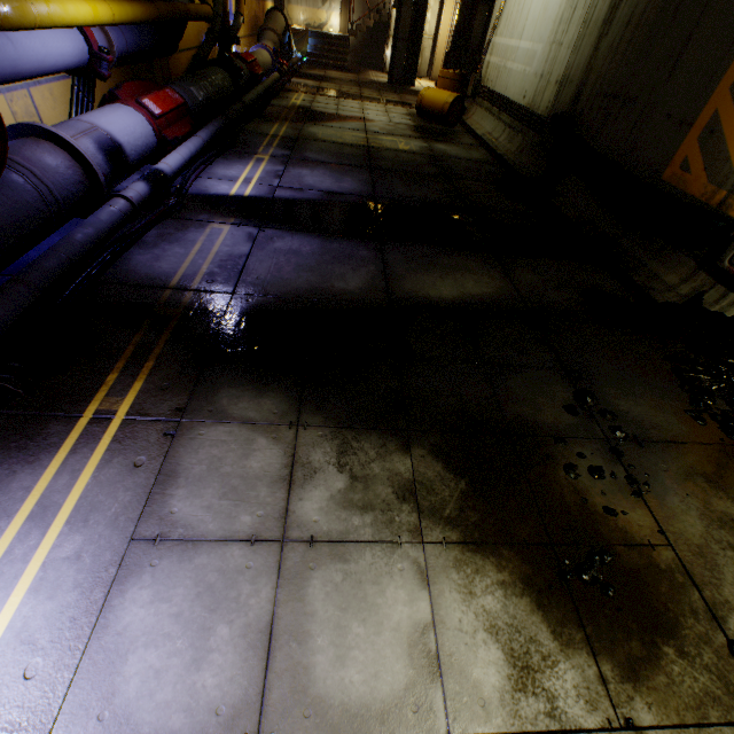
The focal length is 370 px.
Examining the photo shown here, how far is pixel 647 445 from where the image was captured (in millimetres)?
2713

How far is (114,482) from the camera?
6.70ft

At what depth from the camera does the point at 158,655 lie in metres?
1.54

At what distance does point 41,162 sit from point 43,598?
3786mm

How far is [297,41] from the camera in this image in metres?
18.6

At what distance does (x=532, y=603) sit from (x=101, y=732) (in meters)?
1.90

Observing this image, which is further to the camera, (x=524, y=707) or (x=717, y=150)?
(x=717, y=150)

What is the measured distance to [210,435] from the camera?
233 cm

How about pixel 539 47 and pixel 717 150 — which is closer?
pixel 717 150

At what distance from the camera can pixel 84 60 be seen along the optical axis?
178 inches

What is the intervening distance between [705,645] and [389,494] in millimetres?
1700

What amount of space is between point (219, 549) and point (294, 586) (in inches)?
16.7

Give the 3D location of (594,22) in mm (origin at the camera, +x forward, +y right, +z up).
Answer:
(6371, 3952, 5983)

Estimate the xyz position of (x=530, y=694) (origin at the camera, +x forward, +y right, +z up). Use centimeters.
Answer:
(159, 71, -142)

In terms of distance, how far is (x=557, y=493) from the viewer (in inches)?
91.7

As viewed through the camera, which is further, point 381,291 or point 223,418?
point 381,291

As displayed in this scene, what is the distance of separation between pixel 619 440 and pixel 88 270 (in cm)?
467

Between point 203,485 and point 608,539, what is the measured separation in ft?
7.77

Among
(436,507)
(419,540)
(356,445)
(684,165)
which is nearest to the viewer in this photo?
(419,540)

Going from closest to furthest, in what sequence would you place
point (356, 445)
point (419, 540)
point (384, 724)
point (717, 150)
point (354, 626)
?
point (384, 724) → point (354, 626) → point (419, 540) → point (356, 445) → point (717, 150)

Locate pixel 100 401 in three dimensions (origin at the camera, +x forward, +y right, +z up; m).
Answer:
(2.41, -1.75, -0.23)

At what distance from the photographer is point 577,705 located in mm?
1586

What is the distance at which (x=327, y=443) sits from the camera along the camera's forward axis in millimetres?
2395
